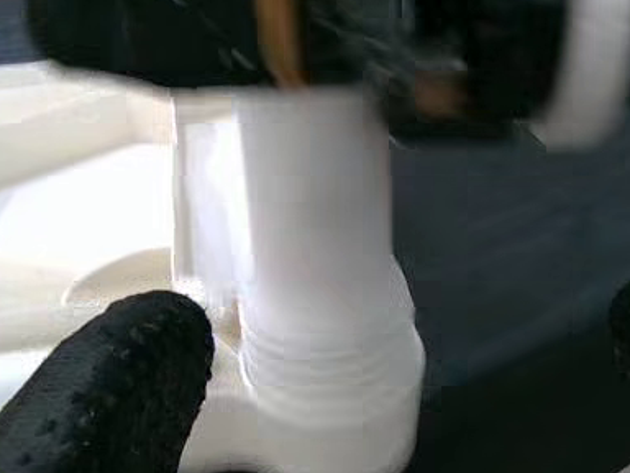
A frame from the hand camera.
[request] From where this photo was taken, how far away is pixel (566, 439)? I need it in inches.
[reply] 10 inches
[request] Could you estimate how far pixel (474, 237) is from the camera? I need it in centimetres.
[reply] 30 centimetres
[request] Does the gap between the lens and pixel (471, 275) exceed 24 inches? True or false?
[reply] false
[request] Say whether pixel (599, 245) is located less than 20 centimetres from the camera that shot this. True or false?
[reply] false
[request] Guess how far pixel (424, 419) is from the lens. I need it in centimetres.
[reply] 23 centimetres
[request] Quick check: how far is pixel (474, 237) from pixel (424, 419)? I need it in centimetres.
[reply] 11 centimetres
